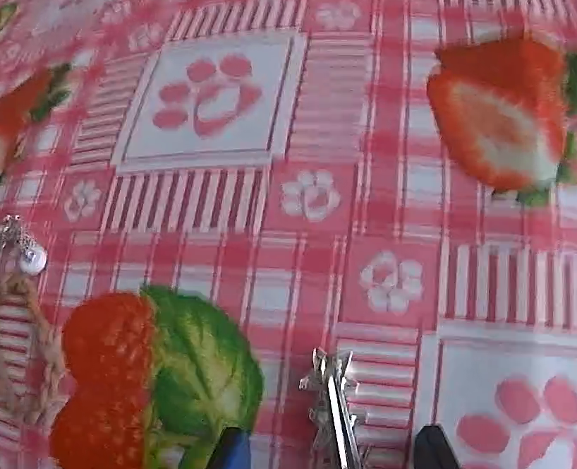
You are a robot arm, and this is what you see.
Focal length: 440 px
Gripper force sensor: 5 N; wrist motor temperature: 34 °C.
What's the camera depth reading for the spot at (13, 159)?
7.6 inches
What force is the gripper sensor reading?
5 N
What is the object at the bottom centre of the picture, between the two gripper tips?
It is a shiny silver clip with star shapes on it.
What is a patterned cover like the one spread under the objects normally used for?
It is normally used to cover, protect and decorate a table.
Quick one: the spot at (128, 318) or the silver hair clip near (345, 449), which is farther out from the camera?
the spot at (128, 318)
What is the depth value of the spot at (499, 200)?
5.1 inches
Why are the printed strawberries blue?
The printed strawberries are not blue; they are red.
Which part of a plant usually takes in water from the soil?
The roots
